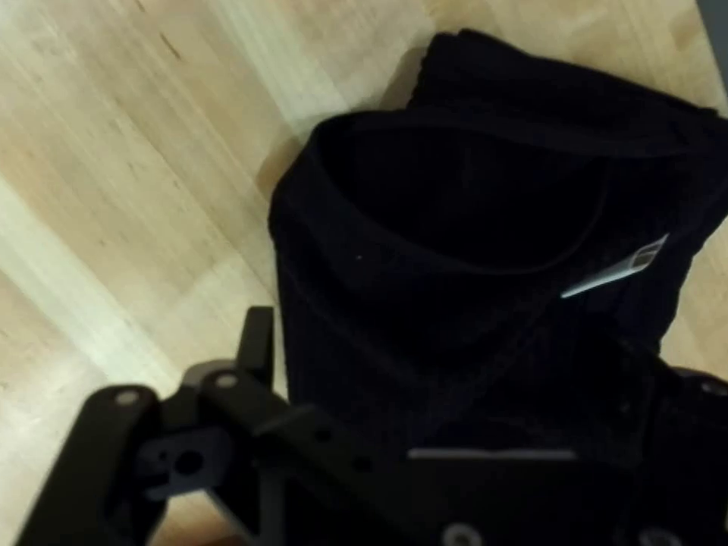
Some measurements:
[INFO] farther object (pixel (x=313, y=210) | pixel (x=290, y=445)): Pixel (x=313, y=210).
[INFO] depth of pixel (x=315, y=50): 23.6 centimeters.
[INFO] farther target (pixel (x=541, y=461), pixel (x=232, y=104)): Pixel (x=232, y=104).
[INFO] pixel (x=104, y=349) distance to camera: 24.5 centimeters.
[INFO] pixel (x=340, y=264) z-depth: 21.7 centimeters.
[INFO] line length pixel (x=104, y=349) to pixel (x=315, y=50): 16.2 centimeters.
